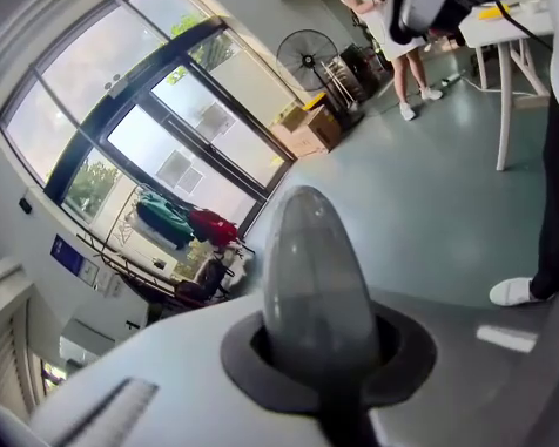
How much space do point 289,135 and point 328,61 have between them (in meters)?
1.300

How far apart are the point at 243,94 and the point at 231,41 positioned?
0.982m

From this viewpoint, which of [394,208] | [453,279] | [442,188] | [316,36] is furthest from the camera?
[316,36]

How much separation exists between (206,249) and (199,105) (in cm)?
193.3

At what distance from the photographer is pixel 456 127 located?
0.771m

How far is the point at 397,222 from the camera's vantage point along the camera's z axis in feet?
3.032

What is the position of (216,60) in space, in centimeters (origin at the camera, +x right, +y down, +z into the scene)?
(-106.9, -235.0, 197.1)

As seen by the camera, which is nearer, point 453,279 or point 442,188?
point 453,279

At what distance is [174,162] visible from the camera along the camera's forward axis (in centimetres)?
210.8

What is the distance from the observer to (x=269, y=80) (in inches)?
92.88

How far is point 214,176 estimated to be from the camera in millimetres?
2352

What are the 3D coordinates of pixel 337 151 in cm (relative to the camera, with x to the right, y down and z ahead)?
(68.1, -85.6, 191.3)

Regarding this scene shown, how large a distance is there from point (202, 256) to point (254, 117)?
2.098 meters

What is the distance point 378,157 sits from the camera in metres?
1.318

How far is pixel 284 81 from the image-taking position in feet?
7.701

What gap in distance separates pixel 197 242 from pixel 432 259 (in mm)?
2245

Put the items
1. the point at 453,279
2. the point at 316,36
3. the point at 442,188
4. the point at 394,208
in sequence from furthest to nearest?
1. the point at 316,36
2. the point at 394,208
3. the point at 442,188
4. the point at 453,279

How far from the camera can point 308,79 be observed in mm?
2129

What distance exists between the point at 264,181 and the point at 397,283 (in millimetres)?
2312

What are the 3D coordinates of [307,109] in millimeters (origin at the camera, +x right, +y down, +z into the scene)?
(358, -1681, 2257)

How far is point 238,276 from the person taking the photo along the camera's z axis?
218.6cm

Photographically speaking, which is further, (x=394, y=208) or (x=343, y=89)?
(x=343, y=89)

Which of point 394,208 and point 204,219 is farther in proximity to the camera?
point 204,219
